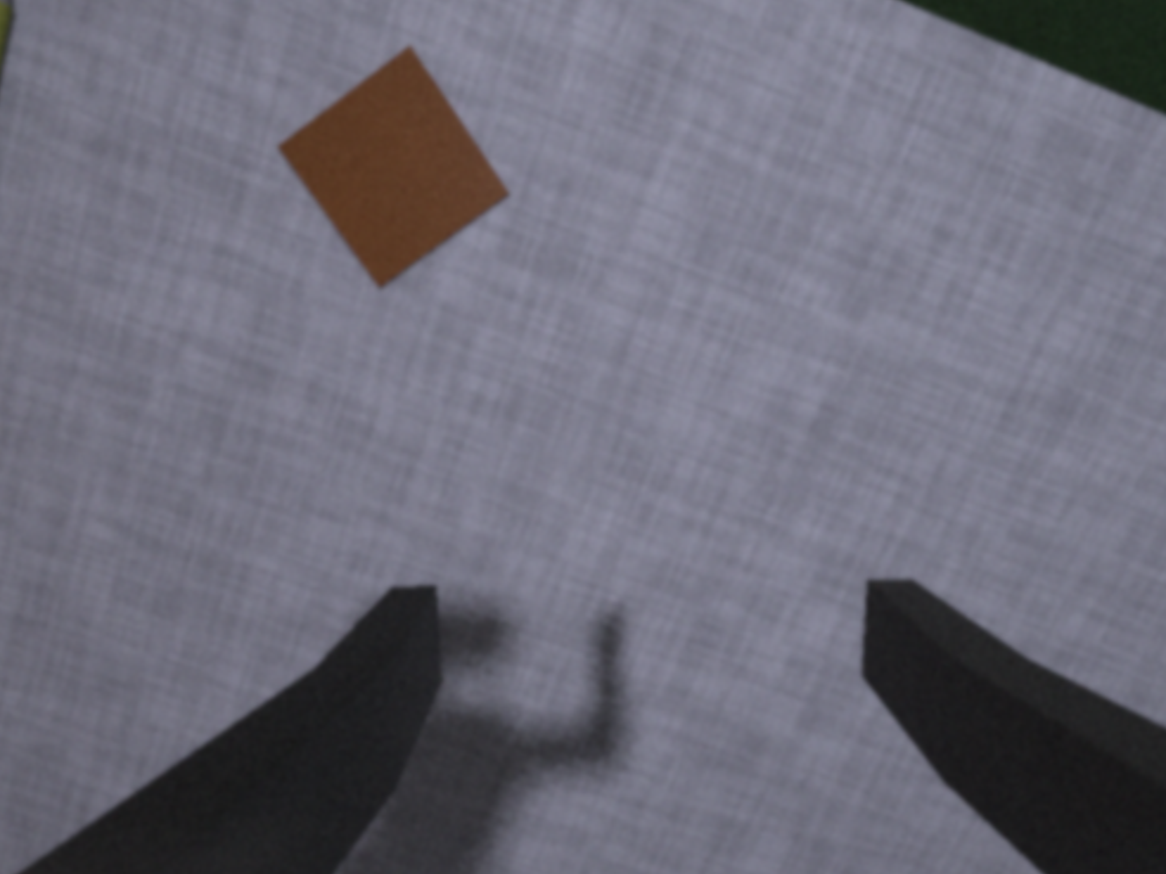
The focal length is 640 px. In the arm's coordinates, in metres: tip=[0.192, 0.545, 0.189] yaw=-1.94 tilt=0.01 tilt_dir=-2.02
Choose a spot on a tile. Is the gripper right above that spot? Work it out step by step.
Tile: at (394, 166)
Spot straight below the gripper: (610, 433)
Gap right in the image: about -0.109 m
Gap up in the image: about 0.140 m
Image right, in the arm's axes = (cos(yaw), sin(yaw)) = (cos(-1.94), sin(-1.94)) = (-0.361, -0.933)
Image up, in the arm's axes = (-sin(yaw), cos(yaw)) = (0.933, -0.361)
Move = gap right * image right + gap up * image up = -0.109 * (-0.361, -0.933) + 0.140 * (0.933, -0.361) = (0.170, 0.051) m
New position = tip + move = (0.192, 0.545) + (0.170, 0.051) = (0.362, 0.596) m
Length of the move = sqrt(0.170^2 + 0.051^2) = 0.177 m
Lined up (within 0.02 m)? 0.177 >= 0.02, so no
